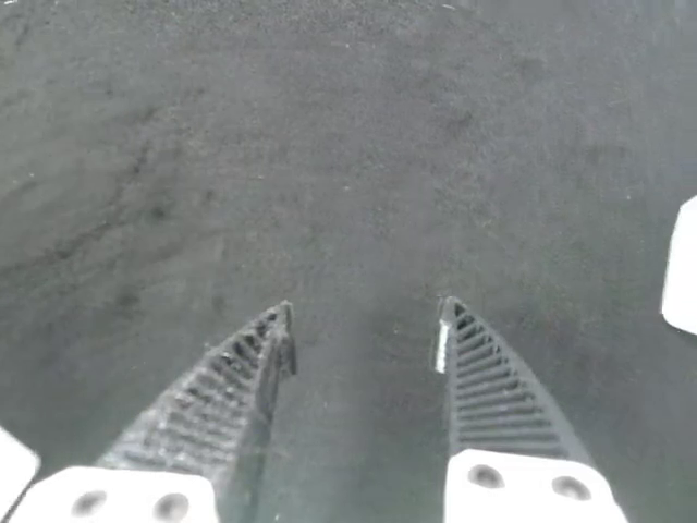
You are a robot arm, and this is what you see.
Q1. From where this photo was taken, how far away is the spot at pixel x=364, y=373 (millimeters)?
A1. ~164 mm.

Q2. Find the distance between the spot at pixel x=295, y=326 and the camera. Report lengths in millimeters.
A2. ~168 mm.

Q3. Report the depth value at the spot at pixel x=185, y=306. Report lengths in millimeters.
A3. ~170 mm.

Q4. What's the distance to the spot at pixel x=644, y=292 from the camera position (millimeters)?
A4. ~176 mm.

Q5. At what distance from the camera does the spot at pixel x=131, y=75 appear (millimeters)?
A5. ~197 mm.

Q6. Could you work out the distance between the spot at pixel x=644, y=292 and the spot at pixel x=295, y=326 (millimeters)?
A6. ~124 mm.

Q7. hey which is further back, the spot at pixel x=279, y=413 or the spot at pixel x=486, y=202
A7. The spot at pixel x=486, y=202.

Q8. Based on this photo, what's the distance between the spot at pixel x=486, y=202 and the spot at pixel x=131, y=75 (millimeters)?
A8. ~147 mm.

